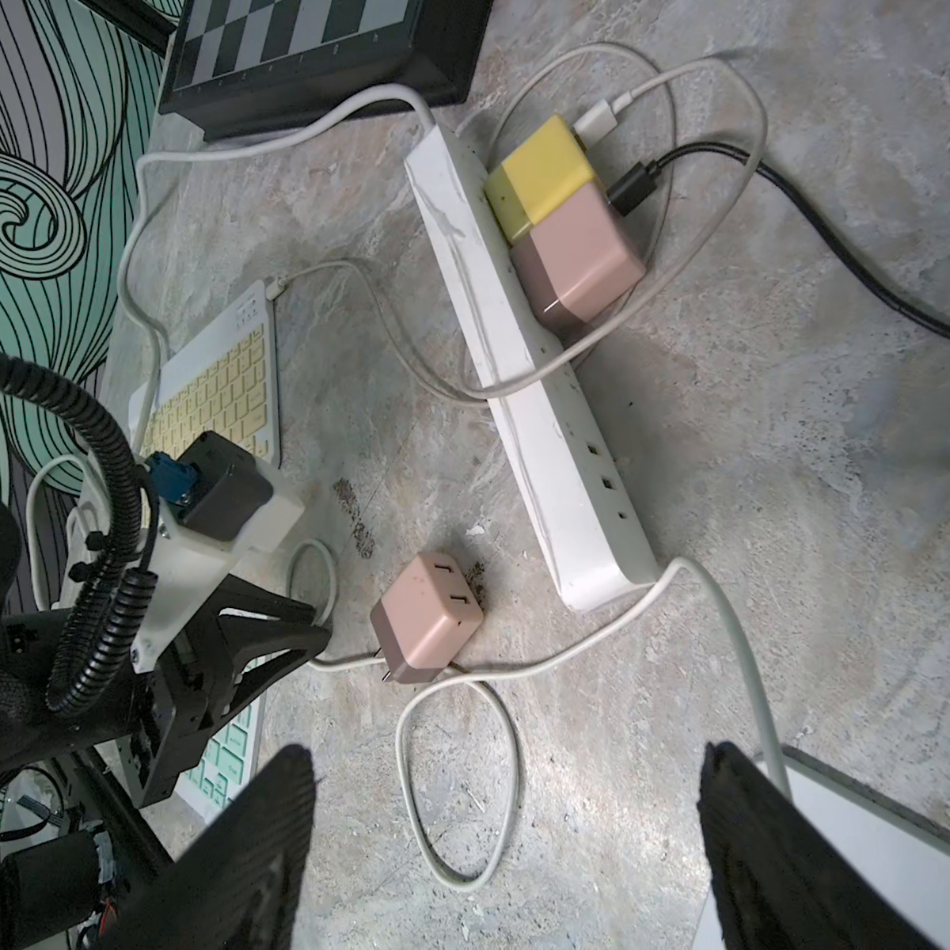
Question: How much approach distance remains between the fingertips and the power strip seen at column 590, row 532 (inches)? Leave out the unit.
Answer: 4

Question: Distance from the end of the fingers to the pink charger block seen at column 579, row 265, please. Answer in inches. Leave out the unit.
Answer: 7

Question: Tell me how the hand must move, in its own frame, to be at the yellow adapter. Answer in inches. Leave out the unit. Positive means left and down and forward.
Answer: [-1, -4, +8]

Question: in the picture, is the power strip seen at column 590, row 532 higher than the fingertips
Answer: yes

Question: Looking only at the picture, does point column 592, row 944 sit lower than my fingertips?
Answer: yes

